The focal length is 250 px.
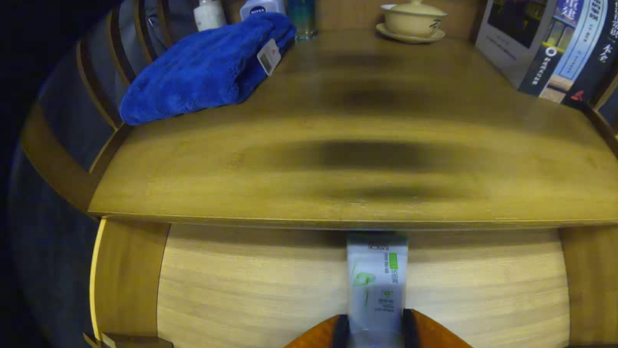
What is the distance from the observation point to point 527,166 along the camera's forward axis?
135mm

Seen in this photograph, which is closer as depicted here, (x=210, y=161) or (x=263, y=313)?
(x=210, y=161)

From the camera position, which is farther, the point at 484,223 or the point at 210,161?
the point at 210,161

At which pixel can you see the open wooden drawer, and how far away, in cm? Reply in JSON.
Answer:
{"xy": [245, 292], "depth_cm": 24.2}

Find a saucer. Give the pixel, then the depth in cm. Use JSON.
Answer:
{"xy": [410, 39], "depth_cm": 27.7}

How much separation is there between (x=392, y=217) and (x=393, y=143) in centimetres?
6.4

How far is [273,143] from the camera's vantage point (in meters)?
0.19

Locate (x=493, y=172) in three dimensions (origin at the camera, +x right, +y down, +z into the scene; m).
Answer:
(0.122, -0.007, 0.138)

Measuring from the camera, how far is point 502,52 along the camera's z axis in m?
0.22

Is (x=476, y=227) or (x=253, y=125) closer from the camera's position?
(x=476, y=227)

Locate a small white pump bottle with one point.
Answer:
(208,8)

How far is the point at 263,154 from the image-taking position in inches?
7.21

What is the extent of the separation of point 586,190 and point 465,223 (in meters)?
0.13

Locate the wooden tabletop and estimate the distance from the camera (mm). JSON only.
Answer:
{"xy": [368, 154], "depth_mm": 165}

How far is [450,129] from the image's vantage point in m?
0.17

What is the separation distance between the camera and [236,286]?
0.25 m

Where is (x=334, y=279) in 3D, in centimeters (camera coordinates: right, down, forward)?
(2.2, 12.0, 23.1)

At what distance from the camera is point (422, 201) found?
135 mm

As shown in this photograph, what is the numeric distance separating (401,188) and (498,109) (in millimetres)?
146

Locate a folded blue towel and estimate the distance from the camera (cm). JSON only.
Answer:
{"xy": [203, 72], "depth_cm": 20.0}

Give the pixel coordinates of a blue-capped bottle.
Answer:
[301,3]

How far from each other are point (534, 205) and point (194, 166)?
0.25 metres

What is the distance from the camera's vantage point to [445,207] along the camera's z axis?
0.13 metres
